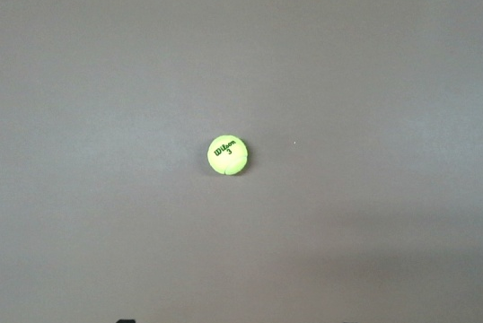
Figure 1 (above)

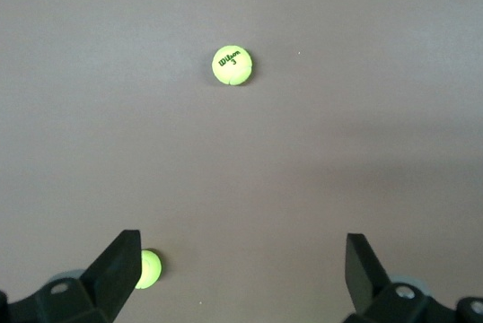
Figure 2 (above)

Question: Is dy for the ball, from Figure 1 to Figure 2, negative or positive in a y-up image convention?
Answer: positive

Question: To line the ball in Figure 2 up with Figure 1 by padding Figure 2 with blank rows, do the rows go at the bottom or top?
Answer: top

